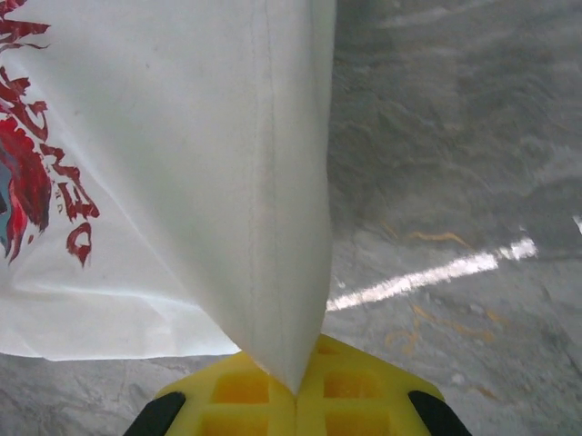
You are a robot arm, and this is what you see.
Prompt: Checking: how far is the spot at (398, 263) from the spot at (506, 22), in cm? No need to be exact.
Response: It's about 10 cm.

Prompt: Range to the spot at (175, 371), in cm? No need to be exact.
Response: Roughly 28 cm.

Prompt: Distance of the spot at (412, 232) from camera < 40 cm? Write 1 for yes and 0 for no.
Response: 1

